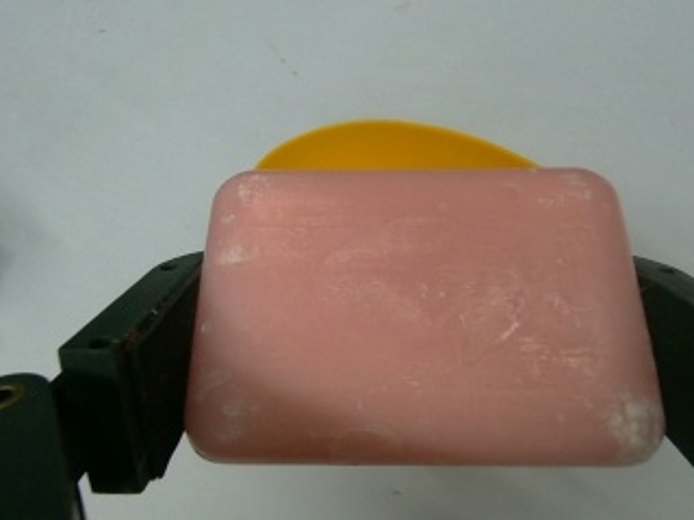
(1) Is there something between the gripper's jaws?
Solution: Yes, there is.
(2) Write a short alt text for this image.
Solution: Pink block held in a gripper
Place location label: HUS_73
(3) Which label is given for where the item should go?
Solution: The item should go to HUS_73.
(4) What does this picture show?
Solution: A dark gripper holds a pink, rounded rectangular block in front of a yellow object on a pale surface.
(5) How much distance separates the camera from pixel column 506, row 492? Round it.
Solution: 16 cm
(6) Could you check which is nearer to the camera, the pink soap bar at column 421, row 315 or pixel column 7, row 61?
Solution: the pink soap bar at column 421, row 315
